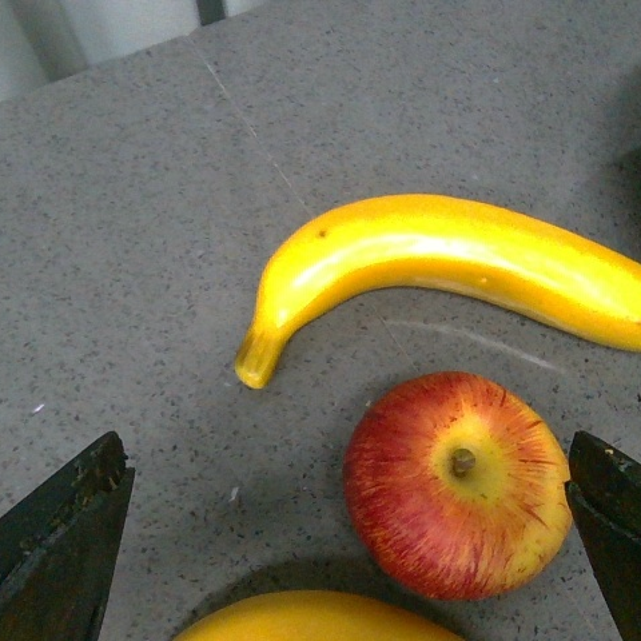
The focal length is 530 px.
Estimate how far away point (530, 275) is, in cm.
21.8
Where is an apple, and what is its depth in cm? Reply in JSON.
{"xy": [457, 470], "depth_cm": 15.9}
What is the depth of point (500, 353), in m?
0.24
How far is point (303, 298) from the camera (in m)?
0.23
